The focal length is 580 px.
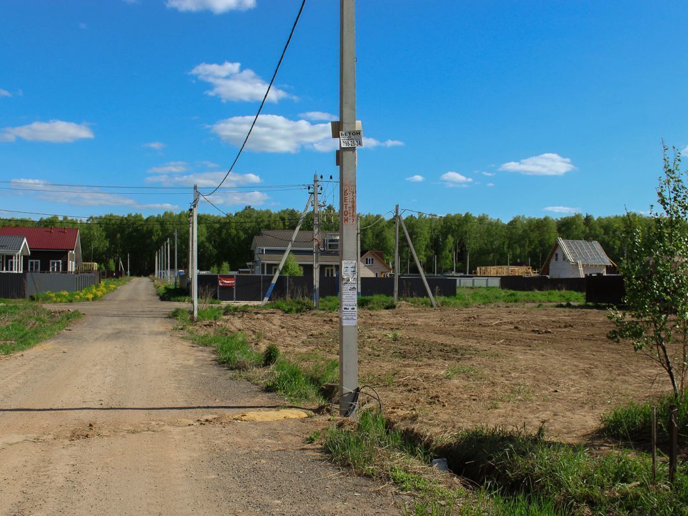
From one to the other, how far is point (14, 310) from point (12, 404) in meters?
20.4

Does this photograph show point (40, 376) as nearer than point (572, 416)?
No

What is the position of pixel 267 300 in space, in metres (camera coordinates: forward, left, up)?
(32.51, 4.27, -2.37)

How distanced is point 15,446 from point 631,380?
9528 millimetres

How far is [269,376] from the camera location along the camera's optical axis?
1101 cm

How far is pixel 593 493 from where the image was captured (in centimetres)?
448

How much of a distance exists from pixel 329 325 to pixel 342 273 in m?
15.8

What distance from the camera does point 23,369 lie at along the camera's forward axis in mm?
12441

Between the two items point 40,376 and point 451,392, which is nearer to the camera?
point 451,392

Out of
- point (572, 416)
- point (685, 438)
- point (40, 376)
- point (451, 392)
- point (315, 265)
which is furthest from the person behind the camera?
point (315, 265)

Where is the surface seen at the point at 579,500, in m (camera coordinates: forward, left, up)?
(4.50, -1.88, -1.94)

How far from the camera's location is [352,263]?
315 inches

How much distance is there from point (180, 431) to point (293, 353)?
7.83 meters

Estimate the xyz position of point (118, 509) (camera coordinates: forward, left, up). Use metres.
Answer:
(4.52, 1.73, -1.93)

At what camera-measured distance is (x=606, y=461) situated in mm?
4933

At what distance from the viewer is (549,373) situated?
437 inches

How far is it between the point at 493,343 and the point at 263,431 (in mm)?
11098

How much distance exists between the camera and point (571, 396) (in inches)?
346

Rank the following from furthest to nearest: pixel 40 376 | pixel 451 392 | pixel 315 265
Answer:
pixel 315 265, pixel 40 376, pixel 451 392

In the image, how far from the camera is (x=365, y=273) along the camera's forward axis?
7726cm

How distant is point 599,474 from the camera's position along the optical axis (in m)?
4.71

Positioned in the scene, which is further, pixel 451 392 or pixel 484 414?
pixel 451 392

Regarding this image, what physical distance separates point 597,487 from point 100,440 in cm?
526
